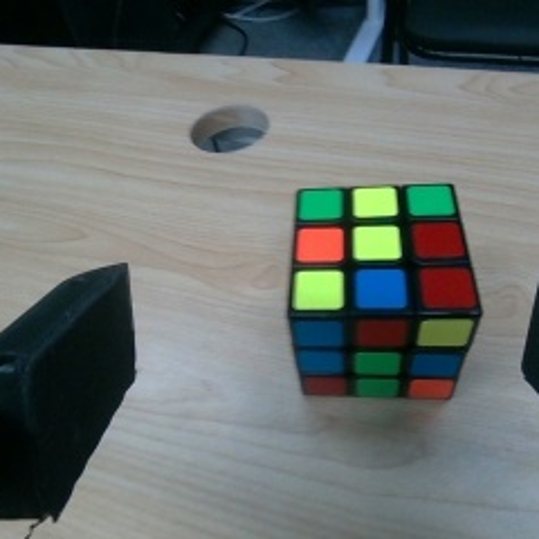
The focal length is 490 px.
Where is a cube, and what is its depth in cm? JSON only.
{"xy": [382, 293], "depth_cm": 14.3}
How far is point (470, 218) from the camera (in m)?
0.233
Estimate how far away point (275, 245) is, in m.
0.237
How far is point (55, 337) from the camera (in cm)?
7.0
